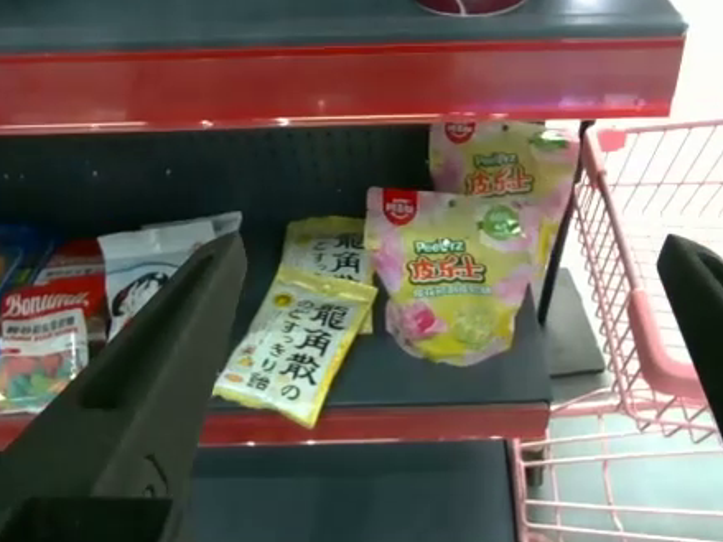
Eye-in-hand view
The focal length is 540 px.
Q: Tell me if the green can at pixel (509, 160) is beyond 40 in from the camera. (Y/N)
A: not in view
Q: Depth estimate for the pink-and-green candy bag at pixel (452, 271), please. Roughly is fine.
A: about 22 in
